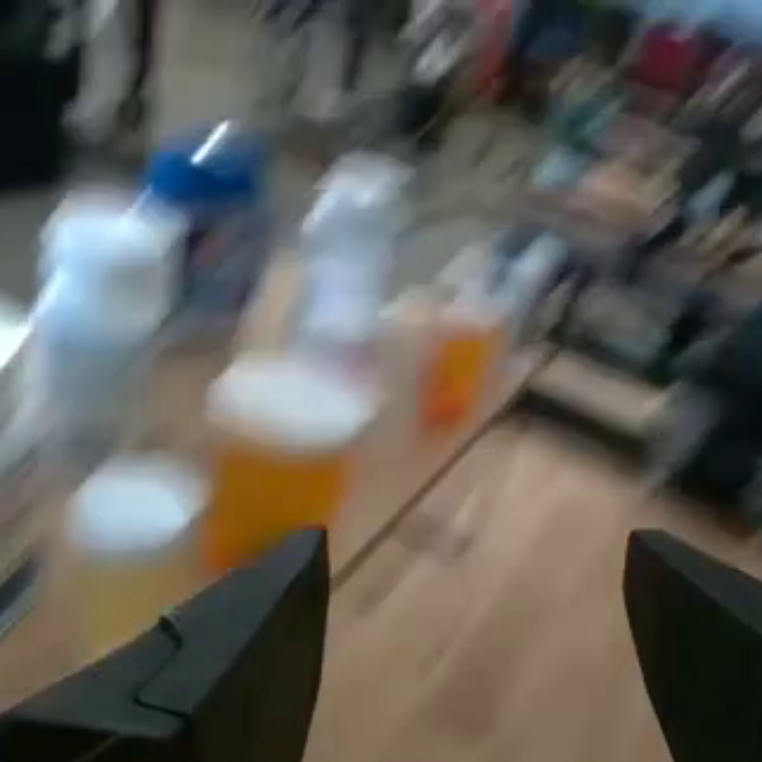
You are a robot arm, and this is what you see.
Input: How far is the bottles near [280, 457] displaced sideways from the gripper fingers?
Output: 4.9 cm to the left
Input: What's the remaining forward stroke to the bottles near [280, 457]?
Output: About 9.8 cm
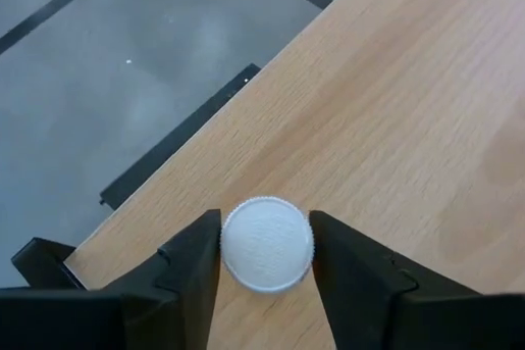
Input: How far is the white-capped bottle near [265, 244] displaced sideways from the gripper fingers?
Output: 0.3 cm to the left
